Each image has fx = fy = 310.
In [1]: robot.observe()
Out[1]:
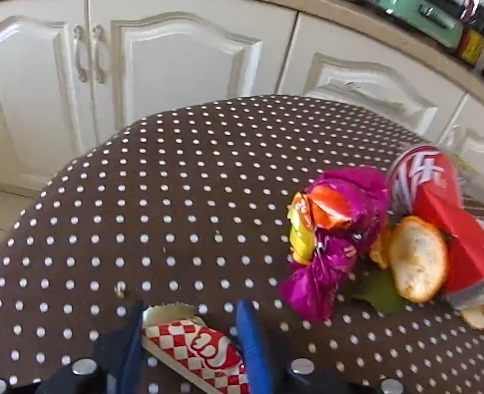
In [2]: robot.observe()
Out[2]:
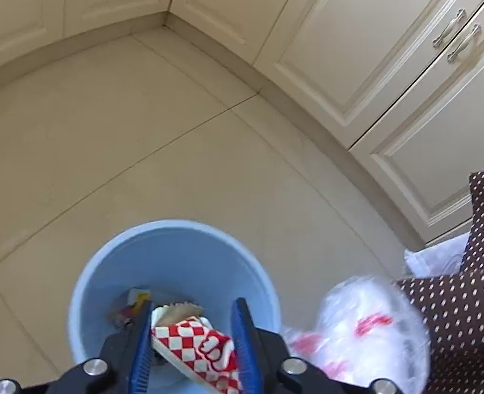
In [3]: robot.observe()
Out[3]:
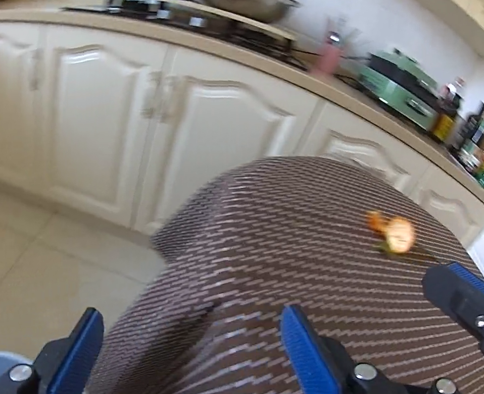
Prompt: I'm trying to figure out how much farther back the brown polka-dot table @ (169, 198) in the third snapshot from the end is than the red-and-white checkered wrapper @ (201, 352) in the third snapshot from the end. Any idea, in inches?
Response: The brown polka-dot table @ (169, 198) in the third snapshot from the end is farther by 2.4 inches.

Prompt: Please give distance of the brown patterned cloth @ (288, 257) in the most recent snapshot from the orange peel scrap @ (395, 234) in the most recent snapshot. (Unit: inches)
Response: Around 7.2 inches.

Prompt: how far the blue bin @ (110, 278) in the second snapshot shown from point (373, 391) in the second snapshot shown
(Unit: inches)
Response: Straight line: 13.7 inches.

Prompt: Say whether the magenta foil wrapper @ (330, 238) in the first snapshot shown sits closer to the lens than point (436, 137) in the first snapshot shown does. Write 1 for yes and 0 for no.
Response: 1

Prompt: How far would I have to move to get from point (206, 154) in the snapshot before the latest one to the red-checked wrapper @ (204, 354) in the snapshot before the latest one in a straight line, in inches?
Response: Roughly 27.4 inches in a straight line.

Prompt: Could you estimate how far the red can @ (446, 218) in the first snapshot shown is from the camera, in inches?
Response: 5.2 inches from the camera.

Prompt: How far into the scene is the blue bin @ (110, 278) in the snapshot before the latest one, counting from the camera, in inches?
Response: Approximately 13.5 inches.

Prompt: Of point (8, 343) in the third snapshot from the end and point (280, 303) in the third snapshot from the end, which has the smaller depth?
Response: Going with point (8, 343) in the third snapshot from the end.

